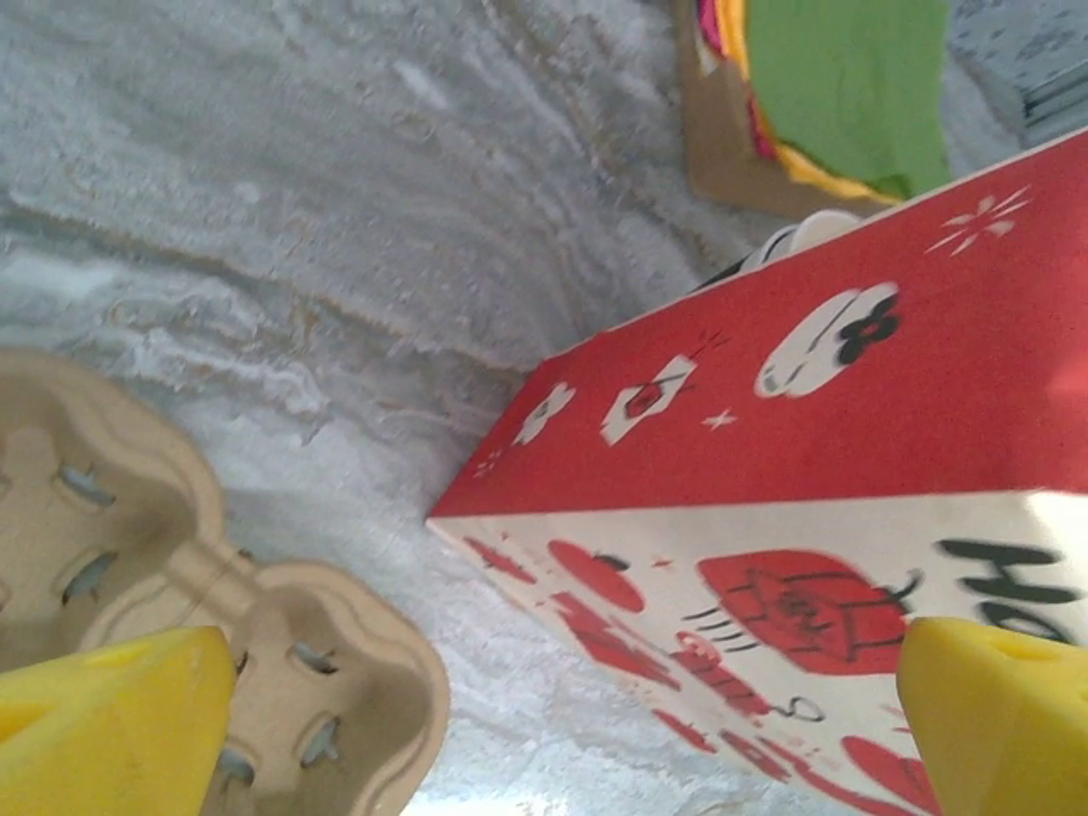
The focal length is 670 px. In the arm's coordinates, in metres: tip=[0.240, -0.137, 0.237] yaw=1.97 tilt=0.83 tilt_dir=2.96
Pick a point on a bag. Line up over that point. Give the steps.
Bag: pixel (816, 408)
Where the gripper would land: (313, 598)
Gap right in the picture ≈ 0.077 m
Gap up in the picture ≈ 0.047 m
Picture right, in the arm's axes = (cos(yaw), sin(yaw)) = (cos(1.97), sin(1.97)) = (-0.389, 0.921)
Picture up, in the arm's axes = (-sin(yaw), cos(yaw)) = (-0.921, -0.389)
Move = gap right × picture right + gap up × picture up = 0.077 × (-0.389, 0.921) + 0.047 × (-0.921, -0.389) = (-0.073, 0.053) m
Goal = tip + move = (0.240, -0.137) + (-0.073, 0.053) = (0.167, -0.084) m
Distance to move = √((-0.073)² + 0.053²) = 0.090 m
Lined up already (within 0.02 m)? 0.090 ≥ 0.02, so no
